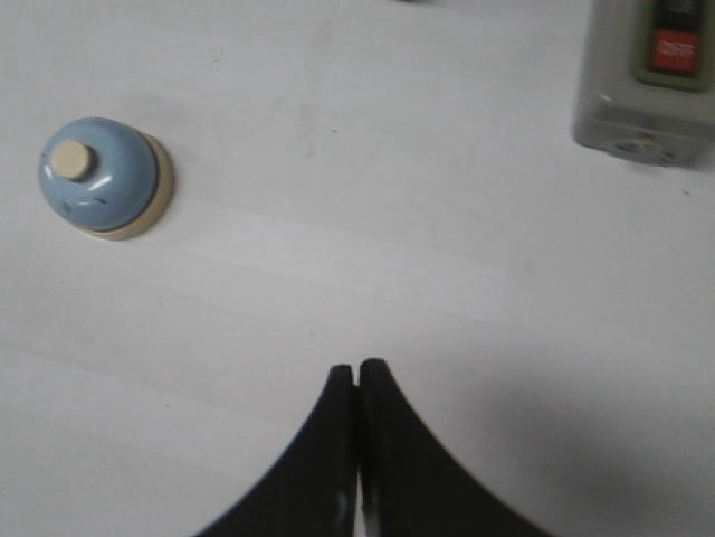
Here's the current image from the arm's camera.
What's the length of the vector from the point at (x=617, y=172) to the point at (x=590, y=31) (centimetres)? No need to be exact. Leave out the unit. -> 7
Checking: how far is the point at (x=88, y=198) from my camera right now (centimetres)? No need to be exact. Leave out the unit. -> 27
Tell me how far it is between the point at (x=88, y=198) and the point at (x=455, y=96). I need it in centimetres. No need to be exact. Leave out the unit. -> 20
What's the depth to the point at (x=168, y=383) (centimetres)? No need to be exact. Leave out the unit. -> 29
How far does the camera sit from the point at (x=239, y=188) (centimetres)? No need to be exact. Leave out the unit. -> 30
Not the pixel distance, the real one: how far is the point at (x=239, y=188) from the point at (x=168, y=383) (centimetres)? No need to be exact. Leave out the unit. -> 11
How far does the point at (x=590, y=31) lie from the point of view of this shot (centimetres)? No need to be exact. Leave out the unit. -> 28
